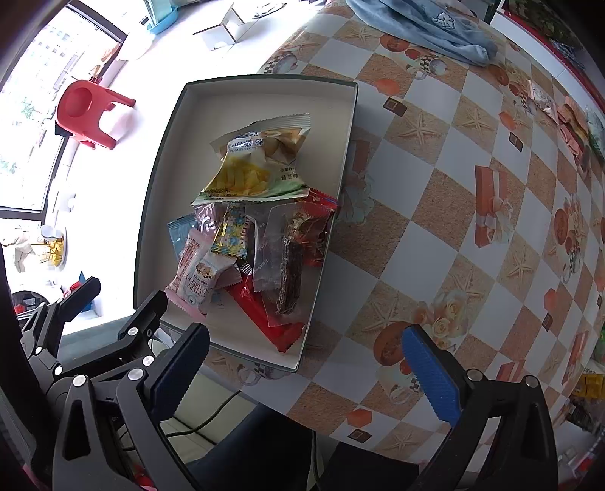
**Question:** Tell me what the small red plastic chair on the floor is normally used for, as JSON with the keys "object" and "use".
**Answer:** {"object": "red plastic chair", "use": "sitting on"}

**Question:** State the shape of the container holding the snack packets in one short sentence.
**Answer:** The container is rectangular.

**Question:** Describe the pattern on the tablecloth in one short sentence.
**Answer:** It has a checkered pattern of brown and white diamonds, with starfish and flowers printed on it.

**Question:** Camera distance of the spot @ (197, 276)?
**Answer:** 21.6 cm

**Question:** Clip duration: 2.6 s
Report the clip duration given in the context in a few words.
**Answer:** 2.6 seconds

